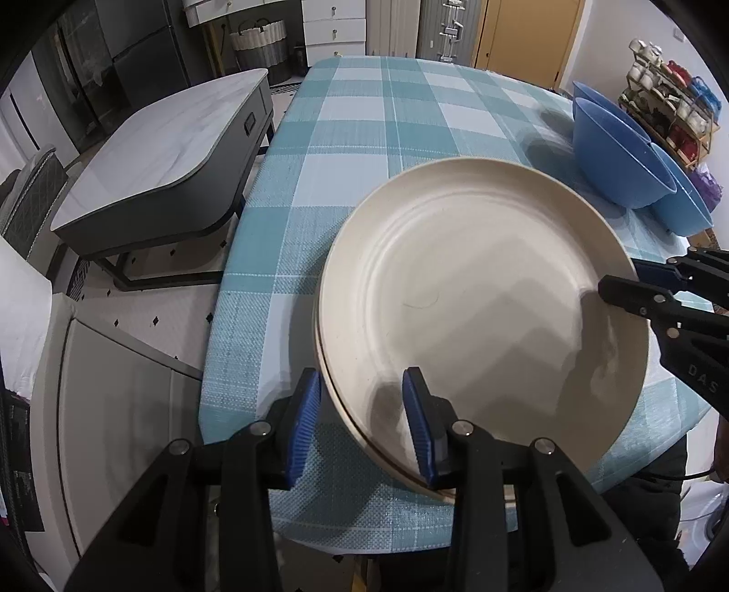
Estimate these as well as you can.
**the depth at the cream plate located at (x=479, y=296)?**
15 centimetres

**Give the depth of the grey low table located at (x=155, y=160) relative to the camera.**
40 centimetres

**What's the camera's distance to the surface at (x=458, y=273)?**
15 centimetres

